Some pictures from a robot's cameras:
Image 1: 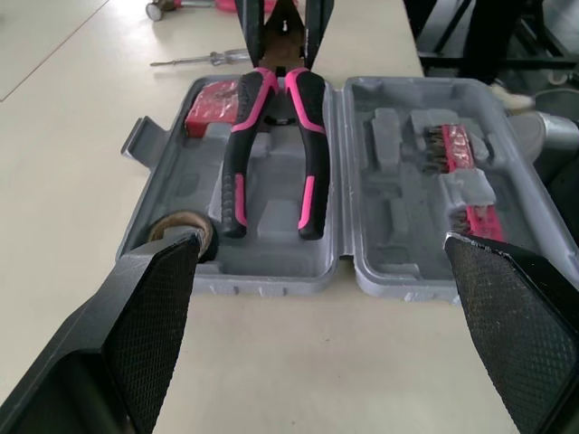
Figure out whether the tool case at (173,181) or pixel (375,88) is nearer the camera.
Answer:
the tool case at (173,181)
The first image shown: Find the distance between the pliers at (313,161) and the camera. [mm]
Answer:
~181 millimeters
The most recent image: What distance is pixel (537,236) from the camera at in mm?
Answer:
~207 millimeters
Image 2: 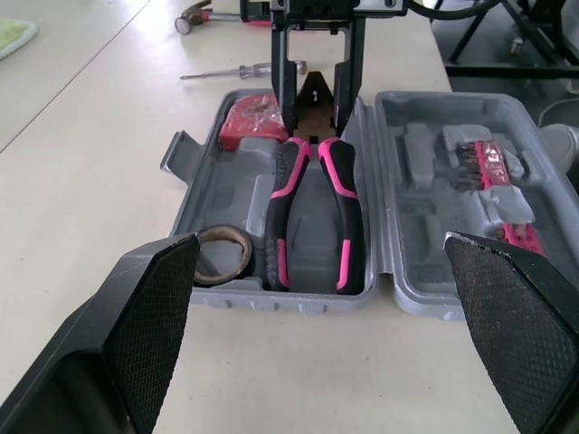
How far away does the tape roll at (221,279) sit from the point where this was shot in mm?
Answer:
~194 millimeters
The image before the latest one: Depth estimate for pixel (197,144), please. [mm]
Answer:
~270 millimeters
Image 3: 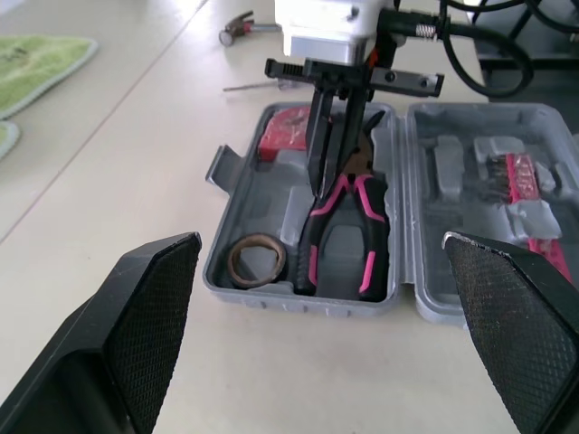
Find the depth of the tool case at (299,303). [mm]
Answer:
~204 millimeters
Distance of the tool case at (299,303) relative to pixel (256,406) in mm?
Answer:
~58 millimeters
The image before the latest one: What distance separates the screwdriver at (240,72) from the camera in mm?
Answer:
~362 millimeters
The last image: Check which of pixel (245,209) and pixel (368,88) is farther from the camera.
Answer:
pixel (245,209)
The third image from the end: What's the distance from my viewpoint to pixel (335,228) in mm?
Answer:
~201 millimeters
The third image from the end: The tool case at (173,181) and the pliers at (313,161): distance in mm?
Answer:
~108 millimeters
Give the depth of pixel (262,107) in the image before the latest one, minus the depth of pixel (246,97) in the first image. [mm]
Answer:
92 millimeters
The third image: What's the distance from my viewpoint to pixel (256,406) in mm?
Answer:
~188 millimeters
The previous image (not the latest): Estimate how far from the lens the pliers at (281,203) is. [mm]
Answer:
~212 millimeters
